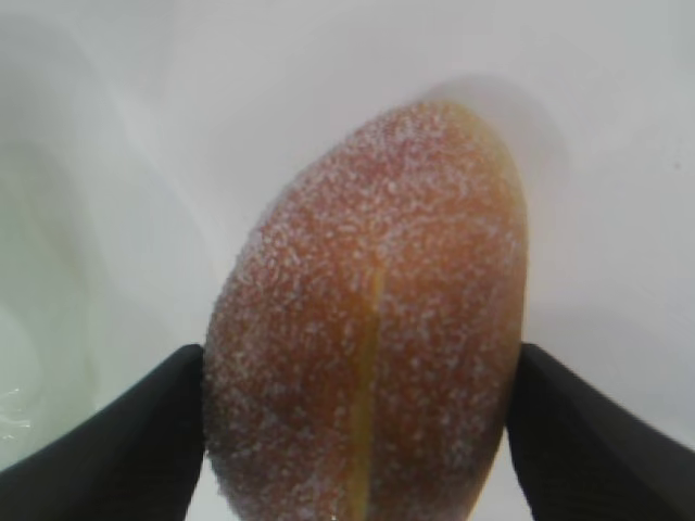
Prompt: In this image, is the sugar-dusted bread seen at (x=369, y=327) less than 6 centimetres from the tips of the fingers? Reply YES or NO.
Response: YES

